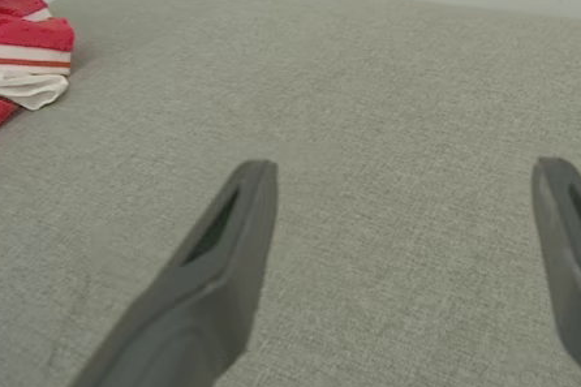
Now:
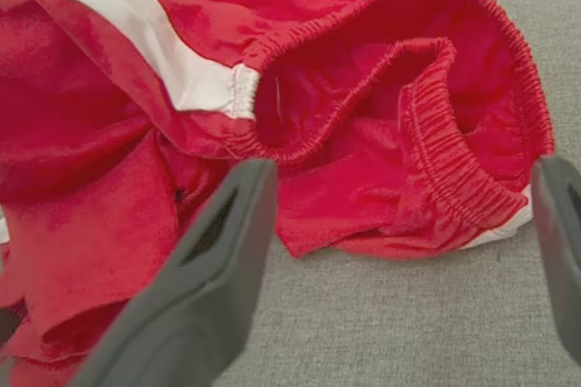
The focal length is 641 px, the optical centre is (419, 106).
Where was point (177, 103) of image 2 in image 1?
hidden
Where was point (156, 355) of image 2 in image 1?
on the gripper
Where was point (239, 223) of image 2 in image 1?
on the gripper
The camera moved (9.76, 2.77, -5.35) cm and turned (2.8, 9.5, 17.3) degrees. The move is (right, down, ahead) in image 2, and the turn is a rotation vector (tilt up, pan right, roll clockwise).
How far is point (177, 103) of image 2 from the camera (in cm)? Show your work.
In image 1: hidden, so can't triangulate
Depth ≈ 23.0 cm
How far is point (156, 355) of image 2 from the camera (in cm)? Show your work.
In image 1: it moves with the camera, so can't triangulate
Depth ≈ 6.9 cm
